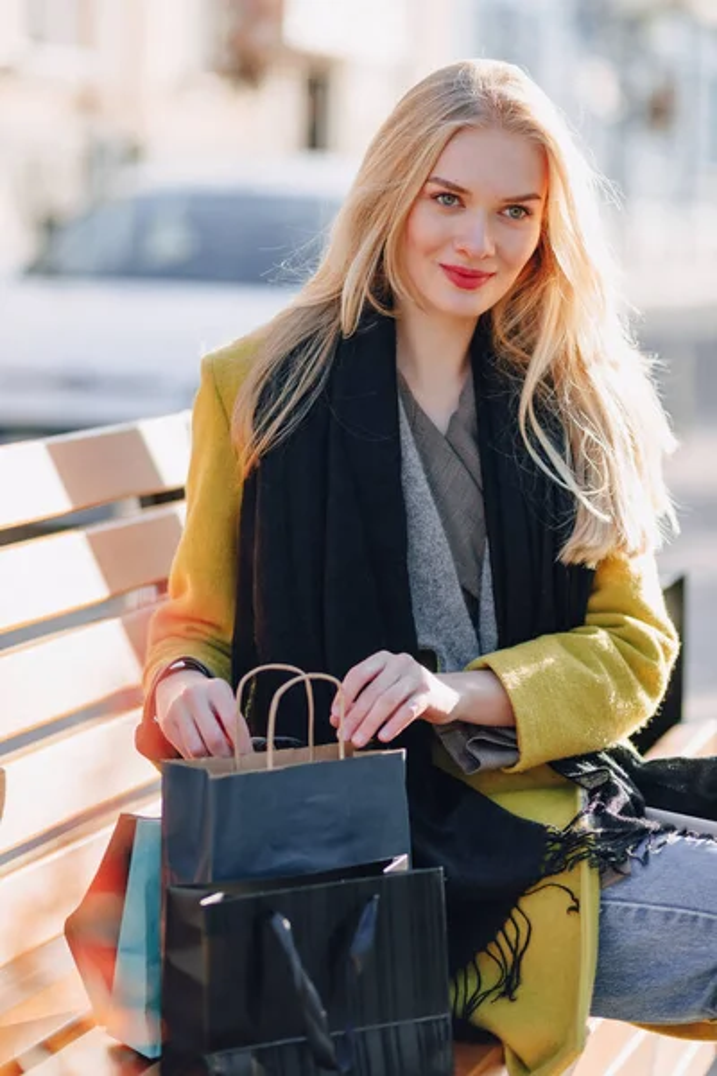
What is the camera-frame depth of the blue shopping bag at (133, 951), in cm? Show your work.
Edge pixels: (136, 817), (136, 1051)
True size across the view ≈ 29.3 cm
Size in pixels = 1051 − 817 = 234 px
Focal length ≈ 1900 px
Distance from the camera = focal length × true size / size in pixels = 1900 × 29.3 / 234 = 237.9 cm
